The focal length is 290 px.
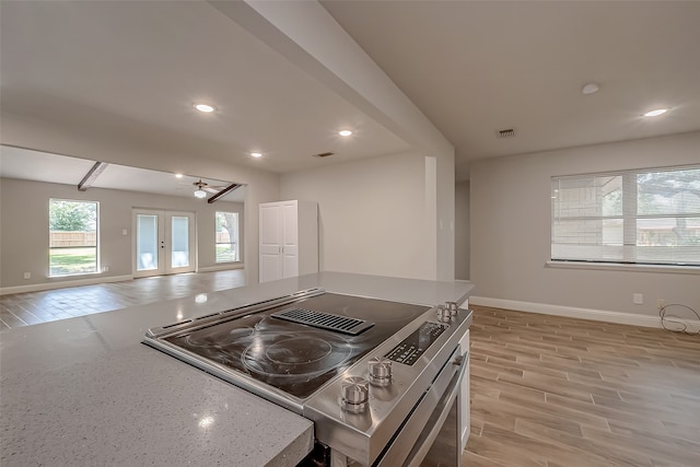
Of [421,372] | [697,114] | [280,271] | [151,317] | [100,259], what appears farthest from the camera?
[100,259]

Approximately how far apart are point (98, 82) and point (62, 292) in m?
6.11

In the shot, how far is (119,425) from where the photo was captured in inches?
19.3

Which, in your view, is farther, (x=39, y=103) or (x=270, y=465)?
(x=39, y=103)

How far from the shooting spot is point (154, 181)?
682cm

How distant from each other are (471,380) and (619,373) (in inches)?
51.4

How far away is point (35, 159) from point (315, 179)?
4885 millimetres

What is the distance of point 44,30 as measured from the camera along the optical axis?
1.65m

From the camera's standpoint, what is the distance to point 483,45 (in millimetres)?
1851

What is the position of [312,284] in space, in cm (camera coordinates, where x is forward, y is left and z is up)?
(178, 23, -32)

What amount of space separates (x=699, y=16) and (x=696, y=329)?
3.66 meters

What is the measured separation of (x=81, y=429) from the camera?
480 millimetres

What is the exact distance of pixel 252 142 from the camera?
370cm

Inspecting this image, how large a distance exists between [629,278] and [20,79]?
653 cm

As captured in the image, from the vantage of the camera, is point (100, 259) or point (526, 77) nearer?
point (526, 77)

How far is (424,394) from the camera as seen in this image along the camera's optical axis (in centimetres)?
75

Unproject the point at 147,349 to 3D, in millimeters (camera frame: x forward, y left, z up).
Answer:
(812, 571, -326)

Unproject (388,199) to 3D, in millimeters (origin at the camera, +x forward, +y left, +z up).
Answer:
(4309, -580, 506)

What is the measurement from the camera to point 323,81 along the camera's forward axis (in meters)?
1.68

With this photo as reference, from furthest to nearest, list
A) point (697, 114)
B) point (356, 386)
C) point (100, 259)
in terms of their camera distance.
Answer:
point (100, 259) > point (697, 114) > point (356, 386)

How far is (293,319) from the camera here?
43.2 inches

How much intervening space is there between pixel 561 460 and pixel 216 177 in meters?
4.88

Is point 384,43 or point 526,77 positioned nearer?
point 384,43
